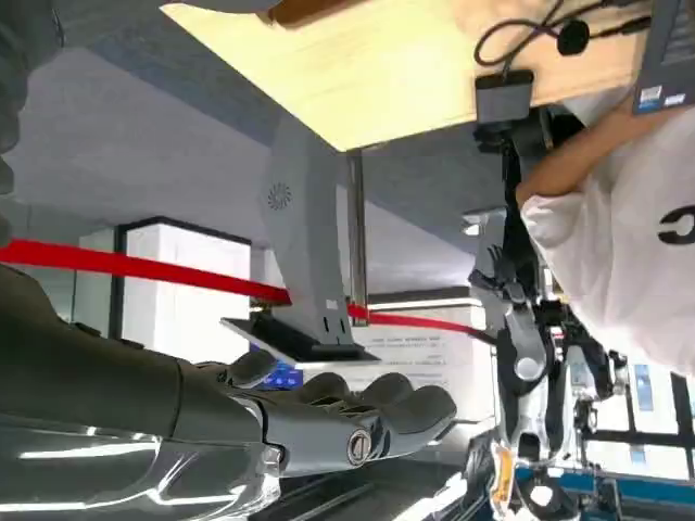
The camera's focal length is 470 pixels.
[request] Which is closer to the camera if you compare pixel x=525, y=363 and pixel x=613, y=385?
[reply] Pixel x=525, y=363
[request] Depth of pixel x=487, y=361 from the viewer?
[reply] About 8.09 meters
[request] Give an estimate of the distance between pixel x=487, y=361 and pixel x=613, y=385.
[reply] About 4.03 meters
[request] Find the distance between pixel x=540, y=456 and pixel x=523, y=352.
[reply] About 0.39 meters
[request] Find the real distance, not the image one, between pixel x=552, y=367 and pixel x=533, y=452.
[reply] About 0.34 meters
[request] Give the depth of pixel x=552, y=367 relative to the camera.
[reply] About 1.89 meters
